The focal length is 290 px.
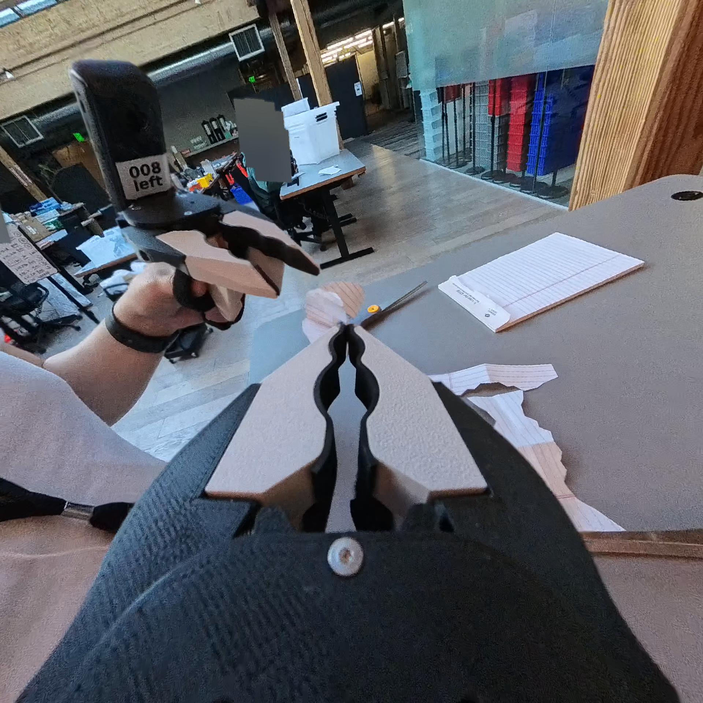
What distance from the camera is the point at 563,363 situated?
0.293 metres

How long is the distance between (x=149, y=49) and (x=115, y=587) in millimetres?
7895

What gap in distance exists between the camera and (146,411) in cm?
208.6

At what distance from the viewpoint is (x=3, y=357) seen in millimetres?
225

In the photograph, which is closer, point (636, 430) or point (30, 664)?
point (30, 664)

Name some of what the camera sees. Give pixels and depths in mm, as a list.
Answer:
- torn lined paper (327, 304): 161 mm

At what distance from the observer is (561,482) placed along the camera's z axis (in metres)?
0.217

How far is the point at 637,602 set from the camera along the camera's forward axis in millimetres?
169

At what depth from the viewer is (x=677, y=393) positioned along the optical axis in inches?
9.58

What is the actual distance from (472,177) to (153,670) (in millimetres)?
4543

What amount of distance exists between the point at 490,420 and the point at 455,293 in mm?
209

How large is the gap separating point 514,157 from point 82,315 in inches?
211.79

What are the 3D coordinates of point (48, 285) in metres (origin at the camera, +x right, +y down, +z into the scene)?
(-4.265, -0.934, 4.147)

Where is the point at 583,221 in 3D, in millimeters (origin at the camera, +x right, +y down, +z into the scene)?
(363, -203, 461)

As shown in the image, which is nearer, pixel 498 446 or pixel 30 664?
pixel 498 446

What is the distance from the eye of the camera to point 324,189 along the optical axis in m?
2.573

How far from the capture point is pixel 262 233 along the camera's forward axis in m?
0.221

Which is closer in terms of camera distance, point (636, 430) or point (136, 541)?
point (136, 541)
